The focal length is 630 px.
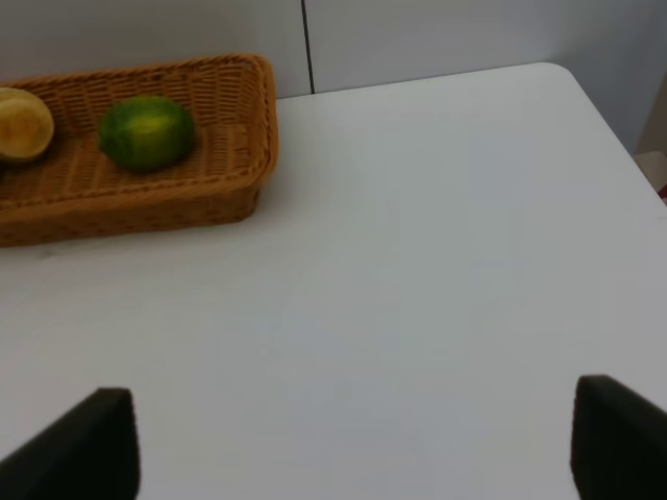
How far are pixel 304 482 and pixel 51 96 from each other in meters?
0.44

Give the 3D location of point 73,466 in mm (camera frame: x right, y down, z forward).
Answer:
(-39, 32, 95)

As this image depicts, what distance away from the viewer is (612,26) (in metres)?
0.67

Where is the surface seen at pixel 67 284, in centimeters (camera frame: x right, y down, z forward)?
(-21.2, 2.6, 50.4)

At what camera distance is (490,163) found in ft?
1.89

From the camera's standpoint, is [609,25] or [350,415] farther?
[609,25]

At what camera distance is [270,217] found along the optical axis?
1.783ft

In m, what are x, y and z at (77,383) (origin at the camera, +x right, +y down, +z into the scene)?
(-0.178, 0.091, 0.441)

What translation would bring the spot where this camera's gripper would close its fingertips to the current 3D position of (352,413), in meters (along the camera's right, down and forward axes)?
(0.008, 0.075, 0.290)

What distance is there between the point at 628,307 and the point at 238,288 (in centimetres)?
28.6

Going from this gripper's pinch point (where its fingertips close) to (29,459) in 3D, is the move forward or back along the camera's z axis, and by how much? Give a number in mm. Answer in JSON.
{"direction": "back", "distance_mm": 29}

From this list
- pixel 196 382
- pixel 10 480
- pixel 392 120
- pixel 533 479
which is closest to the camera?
pixel 10 480

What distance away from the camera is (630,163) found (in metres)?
0.56

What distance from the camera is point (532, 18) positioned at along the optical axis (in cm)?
64.7

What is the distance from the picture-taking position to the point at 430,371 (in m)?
0.43

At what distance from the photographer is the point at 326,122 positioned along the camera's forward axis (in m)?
0.63

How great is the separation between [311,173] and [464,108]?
6.88 inches

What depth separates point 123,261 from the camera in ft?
1.70

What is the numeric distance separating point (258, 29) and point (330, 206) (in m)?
0.20

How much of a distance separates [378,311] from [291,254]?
0.302ft

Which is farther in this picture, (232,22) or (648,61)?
(648,61)

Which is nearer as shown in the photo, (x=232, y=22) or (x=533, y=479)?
(x=533, y=479)

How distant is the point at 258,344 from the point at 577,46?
1.561ft

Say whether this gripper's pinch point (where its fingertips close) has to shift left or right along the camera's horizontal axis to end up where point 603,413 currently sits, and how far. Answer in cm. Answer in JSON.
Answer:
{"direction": "right", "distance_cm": 4.1}

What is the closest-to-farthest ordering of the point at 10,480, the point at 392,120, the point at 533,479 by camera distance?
1. the point at 10,480
2. the point at 533,479
3. the point at 392,120

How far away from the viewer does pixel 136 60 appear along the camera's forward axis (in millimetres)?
630

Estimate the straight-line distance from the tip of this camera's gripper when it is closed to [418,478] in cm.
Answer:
28.2
